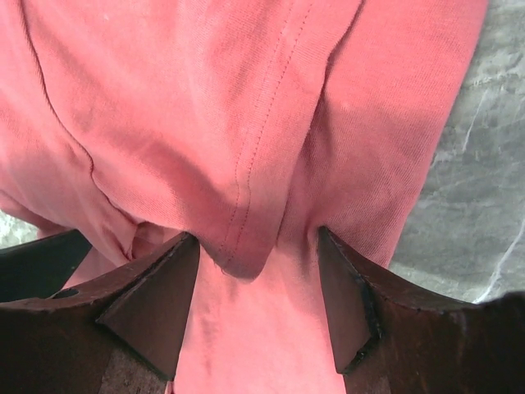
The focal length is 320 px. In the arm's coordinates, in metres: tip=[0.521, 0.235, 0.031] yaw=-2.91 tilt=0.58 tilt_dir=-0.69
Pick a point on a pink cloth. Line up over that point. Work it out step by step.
Pink cloth: pixel (244, 125)
Spot straight below the gripper: (257, 235)
Offset right in the image ≈ -0.001 m
Offset up in the image ≈ 0.053 m
Image right, in the arm's axes = (cos(yaw), sin(yaw)) = (cos(-2.91), sin(-2.91)) = (-0.973, -0.230)
Image up, in the arm's axes = (-sin(yaw), cos(yaw)) = (0.230, -0.973)
Move = offset right * image right + offset up * image up = -0.001 * (-0.973, -0.230) + 0.053 * (0.230, -0.973) = (0.013, -0.051) m
Goal = tip + move = (0.521, 0.235) + (0.013, -0.051) = (0.534, 0.184) m
Length of the move = sqrt(0.013^2 + (-0.051)^2) = 0.053 m
Lined up before the move (within 0.02 m)? 0.053 >= 0.02, so no
